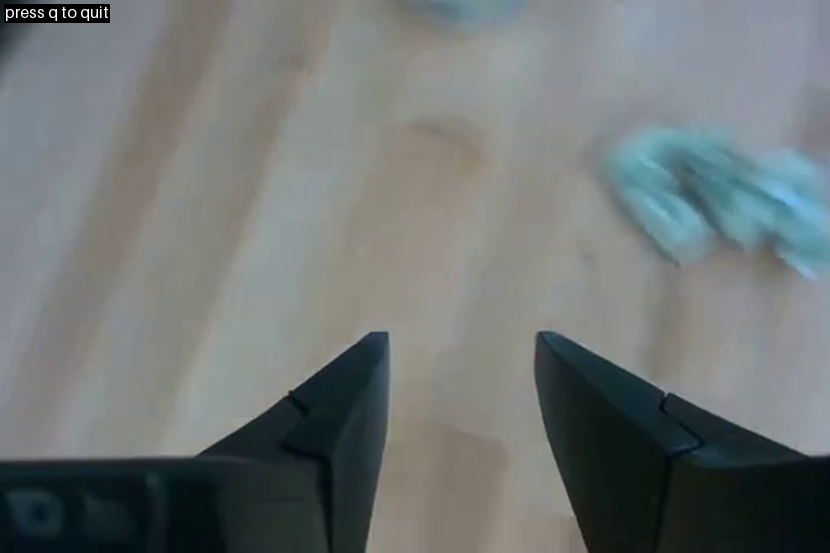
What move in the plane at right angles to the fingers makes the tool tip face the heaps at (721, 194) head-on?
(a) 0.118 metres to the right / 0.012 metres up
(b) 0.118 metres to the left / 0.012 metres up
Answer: (a) 0.118 metres to the right / 0.012 metres up
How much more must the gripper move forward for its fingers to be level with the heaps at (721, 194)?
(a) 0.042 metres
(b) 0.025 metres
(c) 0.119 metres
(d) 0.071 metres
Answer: (c) 0.119 metres
